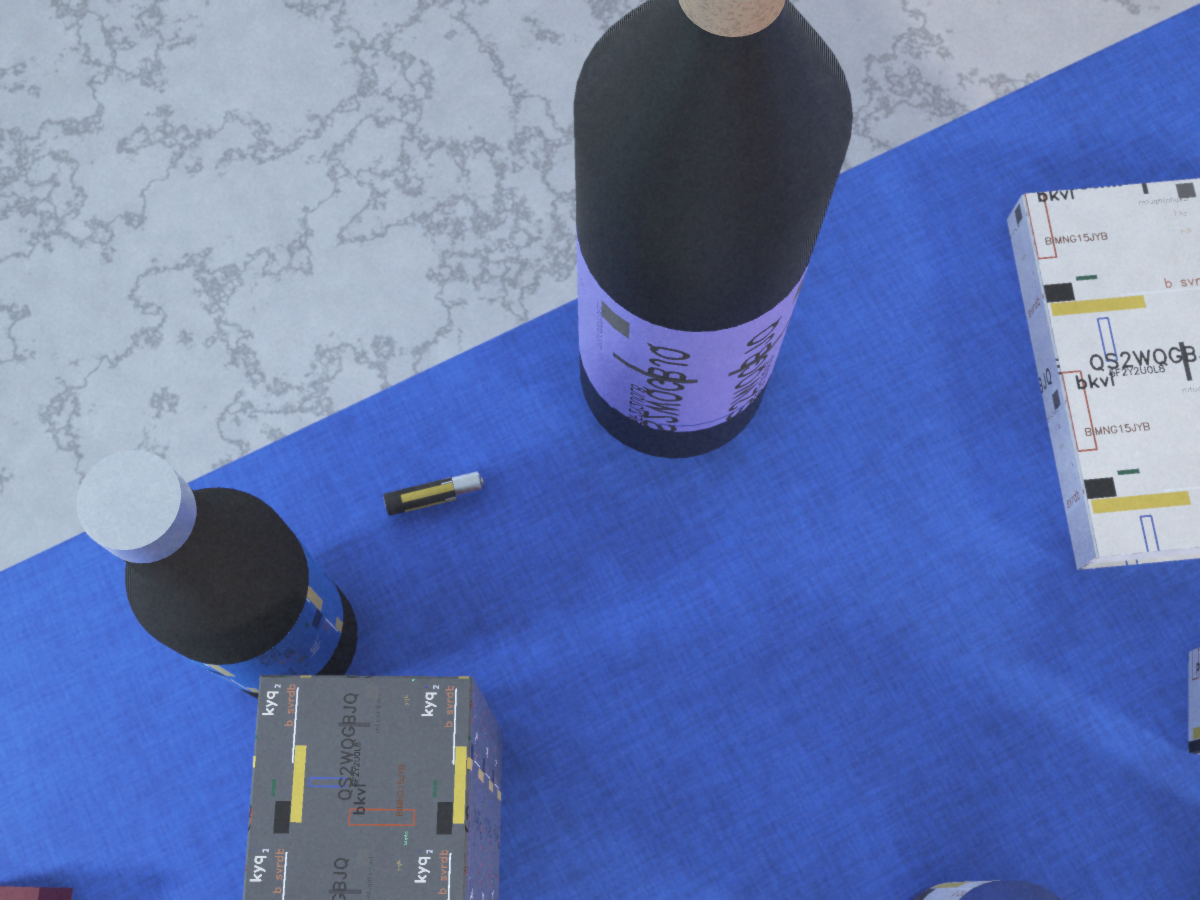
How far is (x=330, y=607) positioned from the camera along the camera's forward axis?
56.8 cm

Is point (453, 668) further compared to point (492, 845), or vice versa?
point (453, 668)

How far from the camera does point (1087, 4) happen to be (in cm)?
166.8

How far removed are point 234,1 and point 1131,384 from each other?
4.306ft

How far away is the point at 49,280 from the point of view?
1558 mm

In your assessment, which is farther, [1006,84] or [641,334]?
[1006,84]

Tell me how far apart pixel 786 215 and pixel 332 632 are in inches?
10.26

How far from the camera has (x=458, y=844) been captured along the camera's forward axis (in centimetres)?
44.9

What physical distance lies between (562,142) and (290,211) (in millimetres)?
312

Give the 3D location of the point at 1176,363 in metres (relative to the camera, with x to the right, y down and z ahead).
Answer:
(0.260, -0.039, 0.646)

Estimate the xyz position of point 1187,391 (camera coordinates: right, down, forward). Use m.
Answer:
(0.263, -0.026, 0.642)

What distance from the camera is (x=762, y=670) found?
63.1 cm

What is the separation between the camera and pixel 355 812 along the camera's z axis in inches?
17.80

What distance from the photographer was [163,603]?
18.43 inches

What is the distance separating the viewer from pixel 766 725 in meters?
0.624

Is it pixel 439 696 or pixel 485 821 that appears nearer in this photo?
pixel 439 696

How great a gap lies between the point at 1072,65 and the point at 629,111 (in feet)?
1.277
